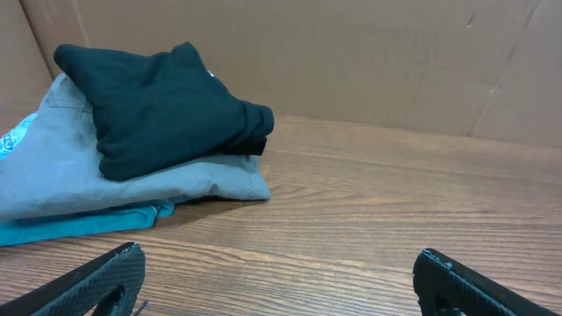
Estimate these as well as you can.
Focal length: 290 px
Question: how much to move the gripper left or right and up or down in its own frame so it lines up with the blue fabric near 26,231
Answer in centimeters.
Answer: 25.0 centimeters left / 11.3 centimeters down

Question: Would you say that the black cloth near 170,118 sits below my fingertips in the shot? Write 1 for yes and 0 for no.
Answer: 0

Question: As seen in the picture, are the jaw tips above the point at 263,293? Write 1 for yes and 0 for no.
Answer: 1

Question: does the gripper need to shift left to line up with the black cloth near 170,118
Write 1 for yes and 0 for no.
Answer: 1

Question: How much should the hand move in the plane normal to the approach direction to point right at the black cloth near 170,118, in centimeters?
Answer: 11.6 centimeters left / 2.0 centimeters down

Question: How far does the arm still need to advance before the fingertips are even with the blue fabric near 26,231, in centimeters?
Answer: around 14.5 centimeters

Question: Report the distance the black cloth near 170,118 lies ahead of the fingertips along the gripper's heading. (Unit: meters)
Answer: around 0.214 meters

